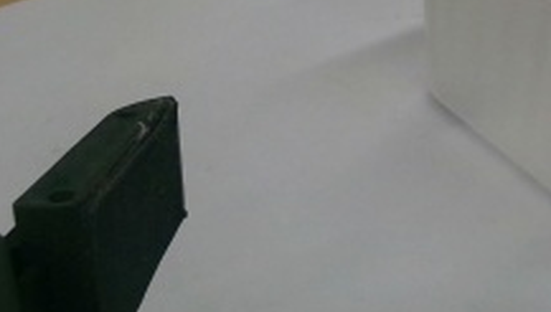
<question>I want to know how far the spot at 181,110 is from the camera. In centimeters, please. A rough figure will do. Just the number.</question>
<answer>30</answer>
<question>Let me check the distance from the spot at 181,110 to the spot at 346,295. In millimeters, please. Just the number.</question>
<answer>140</answer>
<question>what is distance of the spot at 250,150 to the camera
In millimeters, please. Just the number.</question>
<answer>272</answer>
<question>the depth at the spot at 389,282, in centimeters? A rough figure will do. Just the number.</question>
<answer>21</answer>
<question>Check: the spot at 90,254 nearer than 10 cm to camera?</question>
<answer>yes</answer>
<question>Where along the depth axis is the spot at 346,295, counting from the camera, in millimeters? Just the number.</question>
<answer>213</answer>
